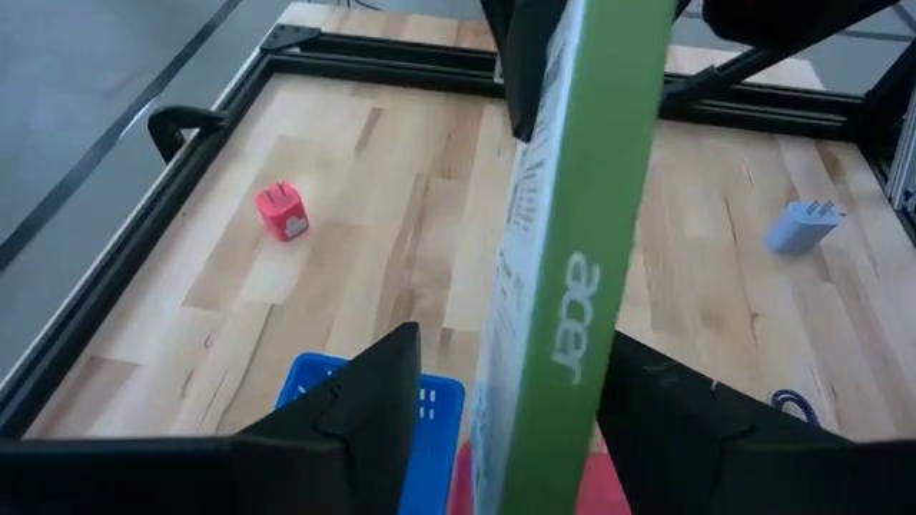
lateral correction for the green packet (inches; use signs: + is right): +0.3
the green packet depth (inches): 2.8
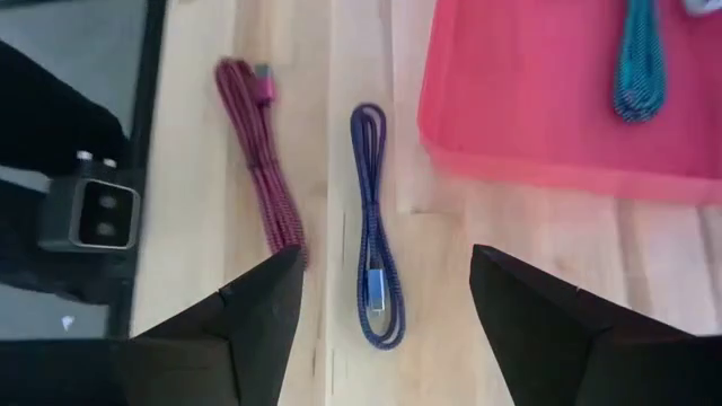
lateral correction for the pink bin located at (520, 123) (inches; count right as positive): +3.7
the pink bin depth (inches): 9.3
